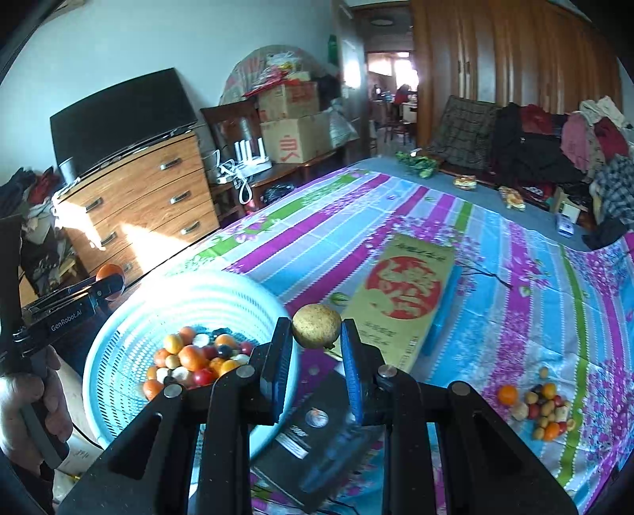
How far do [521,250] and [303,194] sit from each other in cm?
79.5

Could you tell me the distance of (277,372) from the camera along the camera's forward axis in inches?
3.15

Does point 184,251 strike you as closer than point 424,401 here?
No

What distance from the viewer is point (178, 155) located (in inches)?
37.63

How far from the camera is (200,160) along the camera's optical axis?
106.0 cm

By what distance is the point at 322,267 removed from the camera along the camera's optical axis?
56.2 cm

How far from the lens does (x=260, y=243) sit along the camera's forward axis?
2.135ft

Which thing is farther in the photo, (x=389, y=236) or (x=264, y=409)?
(x=389, y=236)

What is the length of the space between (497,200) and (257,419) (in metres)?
1.180

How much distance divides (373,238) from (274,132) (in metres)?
1.272

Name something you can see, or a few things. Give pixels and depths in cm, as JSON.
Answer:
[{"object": "shared basket", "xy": [131, 313], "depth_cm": 33.5}, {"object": "dresser", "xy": [143, 190], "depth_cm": 88.1}, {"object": "flat box", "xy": [400, 293], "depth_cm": 33.6}, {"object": "bed", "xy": [515, 317], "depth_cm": 39.9}, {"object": "yellowish fruit", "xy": [316, 326], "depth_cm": 11.0}]

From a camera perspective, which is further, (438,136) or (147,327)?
(438,136)

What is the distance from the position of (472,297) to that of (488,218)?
44.6 cm

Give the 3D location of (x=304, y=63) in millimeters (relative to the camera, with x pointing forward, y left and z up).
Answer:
(1455, 93, 1595)

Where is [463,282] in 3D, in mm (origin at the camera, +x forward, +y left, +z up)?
(497, -344, -44)

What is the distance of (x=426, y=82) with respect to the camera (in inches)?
55.70

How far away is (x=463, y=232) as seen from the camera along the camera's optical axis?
65.4 centimetres

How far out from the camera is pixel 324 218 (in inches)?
29.08
